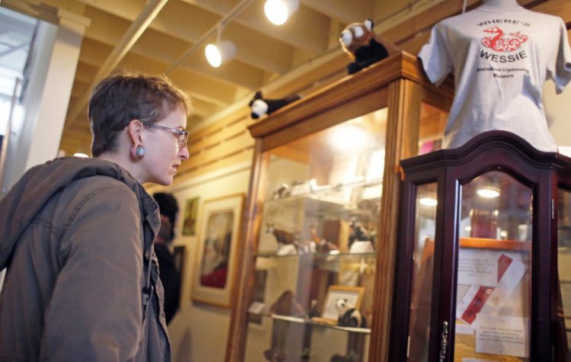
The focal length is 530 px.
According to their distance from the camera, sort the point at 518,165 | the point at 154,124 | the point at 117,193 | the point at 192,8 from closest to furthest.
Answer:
1. the point at 117,193
2. the point at 154,124
3. the point at 518,165
4. the point at 192,8

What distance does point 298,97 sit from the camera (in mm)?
2875

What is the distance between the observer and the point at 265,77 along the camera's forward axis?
4383 millimetres

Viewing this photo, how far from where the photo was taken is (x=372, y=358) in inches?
74.4

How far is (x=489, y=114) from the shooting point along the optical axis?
72.6 inches

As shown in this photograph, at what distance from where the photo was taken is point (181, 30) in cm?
357

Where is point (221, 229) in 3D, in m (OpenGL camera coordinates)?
(-0.53, -0.40, -4.36)

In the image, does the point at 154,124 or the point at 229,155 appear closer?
the point at 154,124

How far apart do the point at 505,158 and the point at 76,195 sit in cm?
131

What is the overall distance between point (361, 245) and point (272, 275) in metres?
0.67

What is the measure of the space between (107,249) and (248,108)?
358 centimetres

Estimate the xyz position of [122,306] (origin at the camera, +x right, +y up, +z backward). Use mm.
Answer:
(-280, -216, -908)

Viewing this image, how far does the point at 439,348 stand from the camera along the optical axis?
5.39ft

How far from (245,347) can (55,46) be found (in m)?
2.17

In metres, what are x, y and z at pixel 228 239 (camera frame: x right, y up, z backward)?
(-0.45, -0.47, -4.21)

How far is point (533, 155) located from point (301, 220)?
1417 millimetres

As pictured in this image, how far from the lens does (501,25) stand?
1978mm

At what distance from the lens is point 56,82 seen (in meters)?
3.28

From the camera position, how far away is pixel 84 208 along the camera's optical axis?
3.24 feet

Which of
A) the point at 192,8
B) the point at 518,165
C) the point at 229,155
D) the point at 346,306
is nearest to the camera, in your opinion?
the point at 518,165

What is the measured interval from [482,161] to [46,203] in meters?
1.31

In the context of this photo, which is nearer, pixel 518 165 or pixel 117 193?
pixel 117 193

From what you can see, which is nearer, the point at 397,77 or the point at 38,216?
the point at 38,216
